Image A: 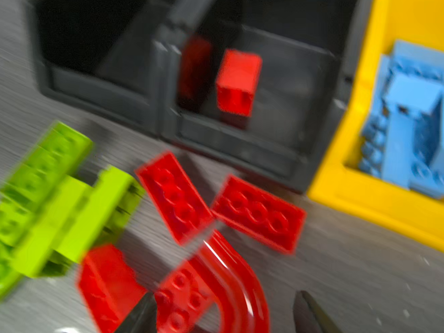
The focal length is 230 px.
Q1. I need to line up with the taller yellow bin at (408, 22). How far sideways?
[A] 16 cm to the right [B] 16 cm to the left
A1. A

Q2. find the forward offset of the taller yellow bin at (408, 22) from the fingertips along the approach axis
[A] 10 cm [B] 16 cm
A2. B

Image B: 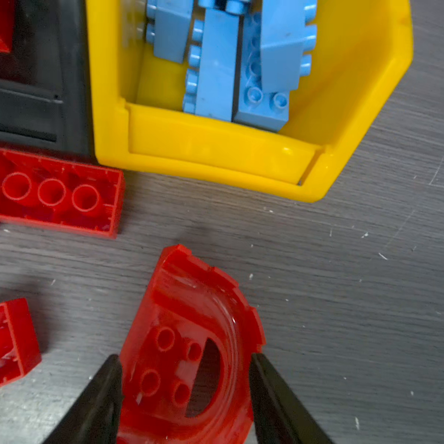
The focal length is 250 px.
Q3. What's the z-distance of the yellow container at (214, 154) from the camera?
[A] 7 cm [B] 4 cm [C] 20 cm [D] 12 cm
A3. D

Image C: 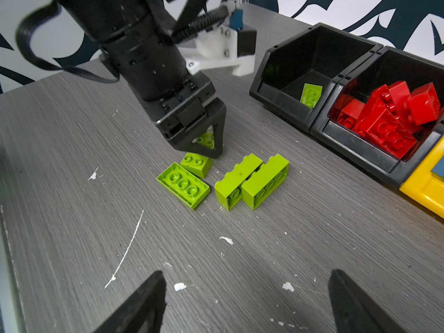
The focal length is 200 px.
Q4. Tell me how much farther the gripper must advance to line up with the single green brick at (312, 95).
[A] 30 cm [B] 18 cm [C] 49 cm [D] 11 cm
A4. A

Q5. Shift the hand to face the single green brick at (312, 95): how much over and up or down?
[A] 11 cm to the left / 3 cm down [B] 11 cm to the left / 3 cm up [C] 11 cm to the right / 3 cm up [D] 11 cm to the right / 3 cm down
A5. C

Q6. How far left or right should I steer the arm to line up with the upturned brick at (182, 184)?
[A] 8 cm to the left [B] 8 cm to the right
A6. A

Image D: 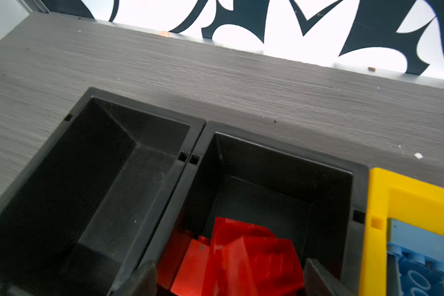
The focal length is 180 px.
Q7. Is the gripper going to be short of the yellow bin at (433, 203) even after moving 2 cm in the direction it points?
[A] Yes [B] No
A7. A

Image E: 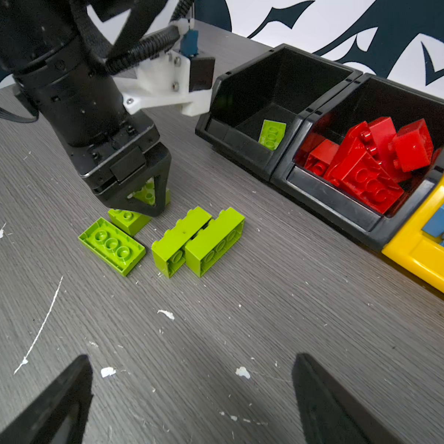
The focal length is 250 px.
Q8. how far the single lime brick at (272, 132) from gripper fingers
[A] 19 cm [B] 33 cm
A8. B

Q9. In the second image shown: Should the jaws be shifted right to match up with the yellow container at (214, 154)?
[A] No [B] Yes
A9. B

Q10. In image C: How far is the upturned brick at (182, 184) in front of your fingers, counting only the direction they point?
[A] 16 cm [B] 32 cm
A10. A

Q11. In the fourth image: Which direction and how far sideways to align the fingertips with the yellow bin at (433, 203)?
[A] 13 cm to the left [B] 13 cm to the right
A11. B

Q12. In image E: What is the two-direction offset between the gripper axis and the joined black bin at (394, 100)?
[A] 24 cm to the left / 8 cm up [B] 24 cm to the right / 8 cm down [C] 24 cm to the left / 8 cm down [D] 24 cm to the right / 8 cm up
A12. D

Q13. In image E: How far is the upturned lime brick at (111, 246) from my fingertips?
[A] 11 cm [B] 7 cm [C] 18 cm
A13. C

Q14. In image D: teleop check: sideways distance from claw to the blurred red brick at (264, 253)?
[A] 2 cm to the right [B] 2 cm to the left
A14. A

